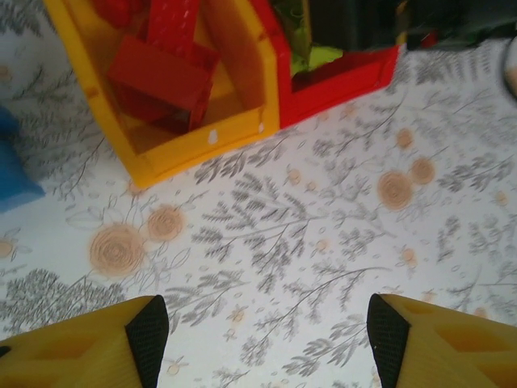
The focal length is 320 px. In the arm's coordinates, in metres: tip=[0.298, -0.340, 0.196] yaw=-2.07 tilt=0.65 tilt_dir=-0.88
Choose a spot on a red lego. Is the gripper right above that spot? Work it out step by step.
Red lego: at (173, 18)
Going straight down, the gripper lands at: (208, 266)
Gap right in the picture: about -0.033 m
Gap up in the picture: about 0.178 m
Picture right, in the arm's axes = (cos(yaw), sin(yaw)) = (cos(-2.07), sin(-2.07)) = (-0.479, -0.878)
Picture up, in the arm's axes = (-sin(yaw), cos(yaw)) = (0.878, -0.479)
Move = gap right * picture right + gap up * picture up = -0.033 * (-0.479, -0.878) + 0.178 * (0.878, -0.479) = (0.172, -0.056) m
Target = tip + move = (0.298, -0.340) + (0.172, -0.056) = (0.470, -0.396) m
Distance to move = sqrt(0.172^2 + (-0.056)^2) = 0.181 m
Lined up (within 0.02 m)? 0.181 >= 0.02, so no
